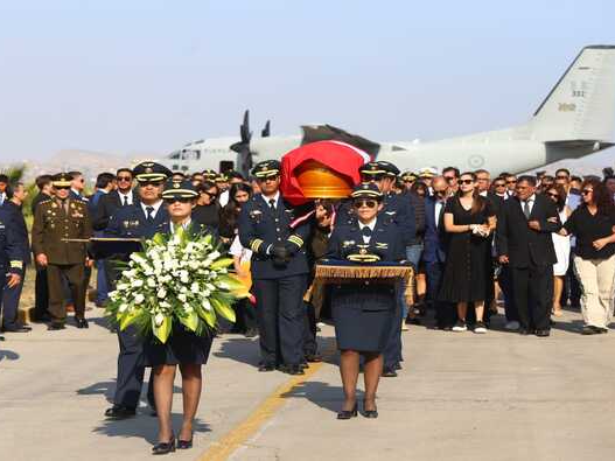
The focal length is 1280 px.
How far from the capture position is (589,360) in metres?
13.2

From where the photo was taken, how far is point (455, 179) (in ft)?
59.3

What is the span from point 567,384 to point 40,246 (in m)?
7.77

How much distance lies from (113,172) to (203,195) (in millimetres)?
4931

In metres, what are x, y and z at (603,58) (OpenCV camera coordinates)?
(10.63, -6.15, 45.97)

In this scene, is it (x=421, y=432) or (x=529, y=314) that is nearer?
(x=421, y=432)

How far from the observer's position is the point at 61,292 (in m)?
16.5

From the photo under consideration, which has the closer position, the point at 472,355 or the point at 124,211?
the point at 124,211

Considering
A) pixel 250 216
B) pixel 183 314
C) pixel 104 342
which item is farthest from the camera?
pixel 104 342

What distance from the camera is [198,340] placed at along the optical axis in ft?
27.5

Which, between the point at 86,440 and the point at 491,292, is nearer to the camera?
the point at 86,440

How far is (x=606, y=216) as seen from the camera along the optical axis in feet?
52.1

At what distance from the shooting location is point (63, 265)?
54.1 feet

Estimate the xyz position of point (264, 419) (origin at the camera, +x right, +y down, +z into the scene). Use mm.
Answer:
(-323, 1415, 9542)

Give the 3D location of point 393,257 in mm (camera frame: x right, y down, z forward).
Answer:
(661, 206, 9788)

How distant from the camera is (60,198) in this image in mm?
16456

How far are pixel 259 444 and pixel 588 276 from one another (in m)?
8.37

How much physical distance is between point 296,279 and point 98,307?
316 inches

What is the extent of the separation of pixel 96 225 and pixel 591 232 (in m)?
7.03

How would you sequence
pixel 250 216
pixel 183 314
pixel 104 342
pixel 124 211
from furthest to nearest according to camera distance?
pixel 104 342
pixel 250 216
pixel 124 211
pixel 183 314

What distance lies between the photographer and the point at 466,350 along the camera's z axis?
557 inches

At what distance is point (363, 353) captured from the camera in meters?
9.72

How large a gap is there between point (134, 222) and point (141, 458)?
2.47m
